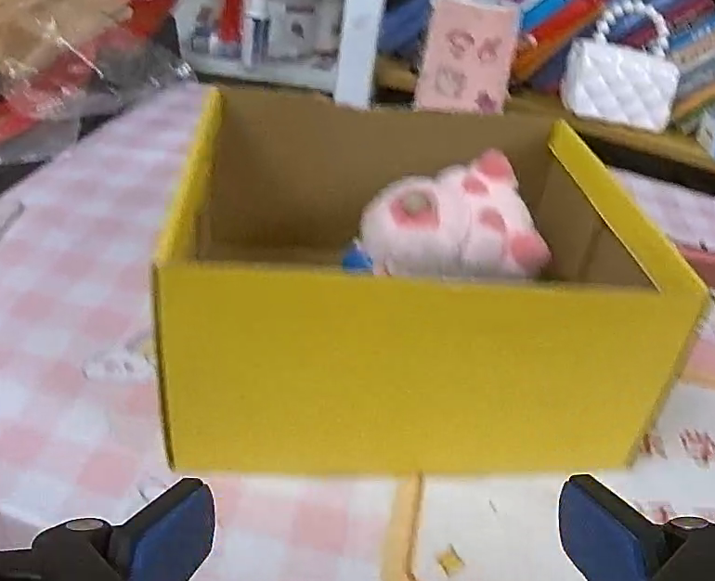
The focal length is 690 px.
(1) What's the camera depth reading for the point at (x=708, y=38)? A rough figure will do. Reply in plain English.
Solution: The camera sees the point at (x=708, y=38) at a depth of 0.71 m.
(2) What's the camera depth reading for the point at (x=512, y=213)? A rough figure will do. Reply in plain English.
Solution: The camera sees the point at (x=512, y=213) at a depth of 0.40 m.
(3) What's the camera depth reading for the point at (x=23, y=266)? A rough figure will do. Reply in plain English.
Solution: The camera sees the point at (x=23, y=266) at a depth of 0.44 m.
(4) What's the camera depth reading for the point at (x=416, y=247)? A rough figure will do. Reply in plain English.
Solution: The camera sees the point at (x=416, y=247) at a depth of 0.38 m.
(5) What's the camera depth reading for the point at (x=362, y=574)? A rough figure will do. Reply in plain English.
Solution: The camera sees the point at (x=362, y=574) at a depth of 0.29 m.
(6) What's the camera depth reading for the point at (x=27, y=263)? A rough figure will do. Reply in plain English.
Solution: The camera sees the point at (x=27, y=263) at a depth of 0.45 m.
(7) Length of the straight line joining the point at (x=362, y=574) and the point at (x=512, y=213)? A rough figure will do. Reply in plain English.
Solution: A string stretched from the point at (x=362, y=574) to the point at (x=512, y=213) would measure 0.22 m.
(8) How far off is the point at (x=44, y=403) from whoever took this picture? A rough figure will do. Reply in plain English.
Solution: In this image, the depth of the point at (x=44, y=403) is roughly 0.34 m.
